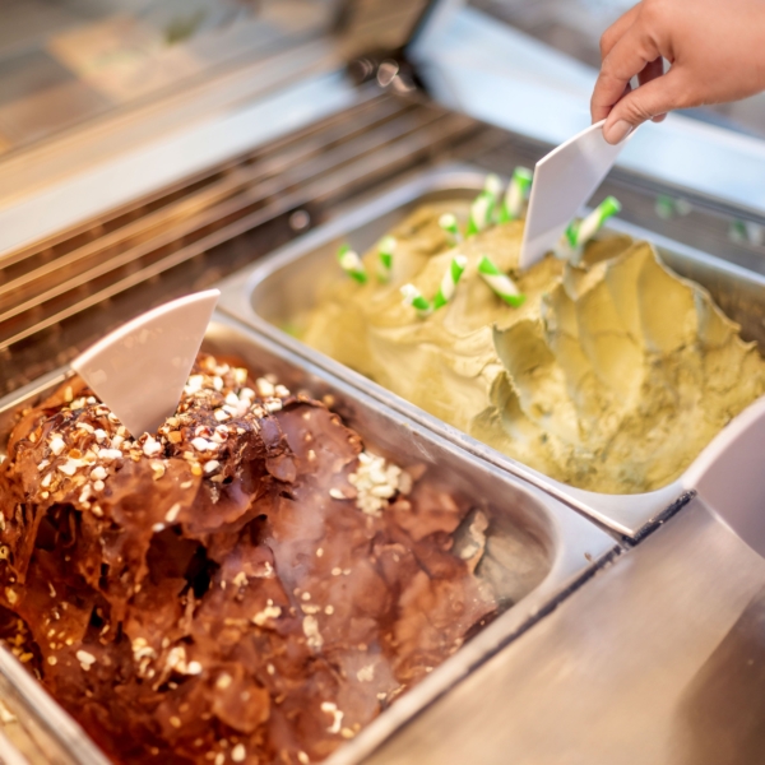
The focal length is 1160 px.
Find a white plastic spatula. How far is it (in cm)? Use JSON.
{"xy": [564, 189], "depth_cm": 71.9}
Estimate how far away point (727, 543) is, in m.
0.62
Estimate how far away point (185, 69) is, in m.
0.86
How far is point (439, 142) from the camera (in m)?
0.95
